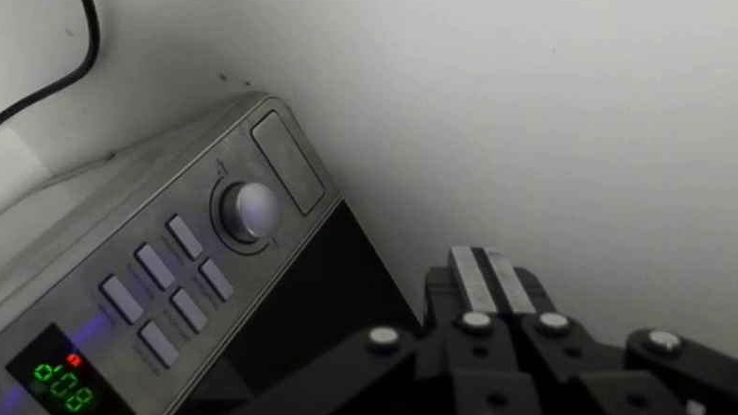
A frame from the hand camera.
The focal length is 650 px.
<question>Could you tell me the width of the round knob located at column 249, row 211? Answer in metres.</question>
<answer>Roughly 0.032 metres</answer>
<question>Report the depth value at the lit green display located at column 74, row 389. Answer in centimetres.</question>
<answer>Roughly 25.7 centimetres</answer>
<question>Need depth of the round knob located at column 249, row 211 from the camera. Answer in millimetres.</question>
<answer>Roughly 326 millimetres</answer>
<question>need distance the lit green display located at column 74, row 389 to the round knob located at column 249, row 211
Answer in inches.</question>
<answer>Roughly 4.5 inches</answer>
